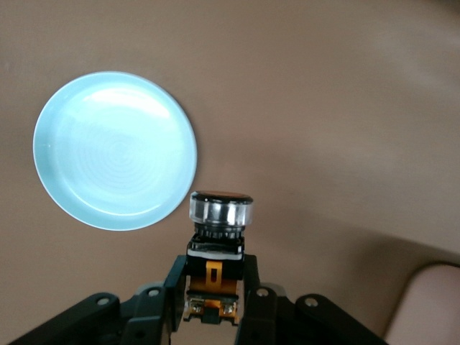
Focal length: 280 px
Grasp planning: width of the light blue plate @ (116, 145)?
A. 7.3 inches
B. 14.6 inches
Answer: A. 7.3 inches
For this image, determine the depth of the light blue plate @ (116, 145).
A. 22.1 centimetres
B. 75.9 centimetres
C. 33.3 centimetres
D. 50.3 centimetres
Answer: C. 33.3 centimetres
